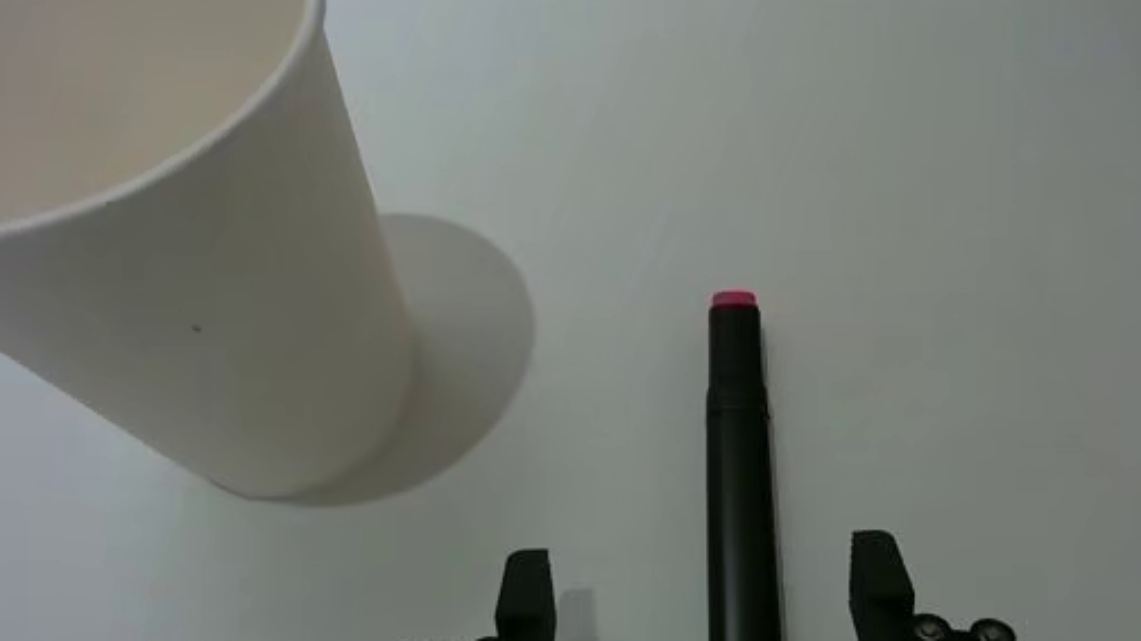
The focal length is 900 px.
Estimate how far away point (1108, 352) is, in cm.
25.1
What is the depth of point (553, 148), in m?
0.298
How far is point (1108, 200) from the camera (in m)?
0.282
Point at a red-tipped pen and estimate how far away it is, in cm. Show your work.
Position in the image: (743, 472)
Opposite edges: (708, 523), (776, 521)
Size in the image = √((776 − 708)² + (523 − 521)²) = 68 px
True size ≈ 1.6 cm
Depth = focal length × true size ÷ size in the image = 900 × 1.6 ÷ 68 = 21.2 cm
